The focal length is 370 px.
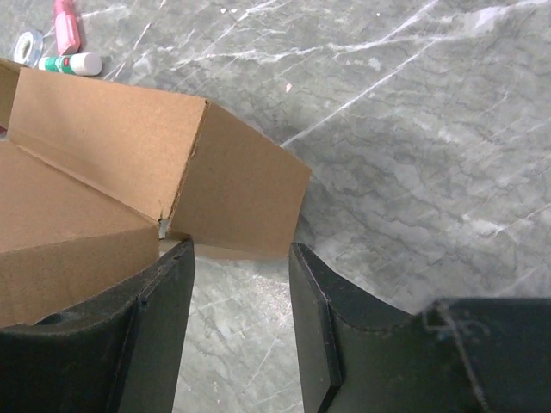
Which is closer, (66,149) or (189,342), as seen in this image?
(66,149)

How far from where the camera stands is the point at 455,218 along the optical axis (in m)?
0.18

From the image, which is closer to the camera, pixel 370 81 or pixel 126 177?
pixel 126 177

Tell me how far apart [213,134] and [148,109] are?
0.108ft

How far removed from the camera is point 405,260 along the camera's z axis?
0.19m

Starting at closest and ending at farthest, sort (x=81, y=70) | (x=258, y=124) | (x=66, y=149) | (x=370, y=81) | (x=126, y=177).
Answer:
1. (x=126, y=177)
2. (x=66, y=149)
3. (x=370, y=81)
4. (x=258, y=124)
5. (x=81, y=70)

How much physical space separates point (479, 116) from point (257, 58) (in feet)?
0.47

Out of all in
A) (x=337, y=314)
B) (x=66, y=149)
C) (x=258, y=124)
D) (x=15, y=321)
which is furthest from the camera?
(x=258, y=124)

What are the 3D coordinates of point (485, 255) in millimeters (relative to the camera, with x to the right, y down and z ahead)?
(96, 23, 176)

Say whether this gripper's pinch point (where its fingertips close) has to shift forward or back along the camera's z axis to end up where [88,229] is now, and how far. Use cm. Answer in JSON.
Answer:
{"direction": "back", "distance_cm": 2.4}

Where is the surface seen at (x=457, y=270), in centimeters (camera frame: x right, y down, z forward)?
(8.6, 3.0, 18.0)

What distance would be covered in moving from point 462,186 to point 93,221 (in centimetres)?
16.6

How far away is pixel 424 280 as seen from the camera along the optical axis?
187 mm

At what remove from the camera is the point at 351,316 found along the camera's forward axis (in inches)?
2.87

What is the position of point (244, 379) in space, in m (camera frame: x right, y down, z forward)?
(-0.019, 0.105, 0.226)

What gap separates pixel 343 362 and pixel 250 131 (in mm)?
117

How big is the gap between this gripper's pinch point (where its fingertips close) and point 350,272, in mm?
79

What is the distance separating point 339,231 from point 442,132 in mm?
73

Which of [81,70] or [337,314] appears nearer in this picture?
[337,314]

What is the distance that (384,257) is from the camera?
0.647ft

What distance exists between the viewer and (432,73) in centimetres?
19.8

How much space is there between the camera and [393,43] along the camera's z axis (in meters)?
0.21

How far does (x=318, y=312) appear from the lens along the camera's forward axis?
0.262ft

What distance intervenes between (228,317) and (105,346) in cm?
18.3

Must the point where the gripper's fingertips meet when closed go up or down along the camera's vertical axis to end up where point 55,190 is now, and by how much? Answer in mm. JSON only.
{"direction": "up", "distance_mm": 25}

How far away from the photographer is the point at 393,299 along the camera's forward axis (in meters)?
0.19

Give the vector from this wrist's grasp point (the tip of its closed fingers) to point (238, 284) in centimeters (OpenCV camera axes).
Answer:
(-1.0, 3.2, 8.8)
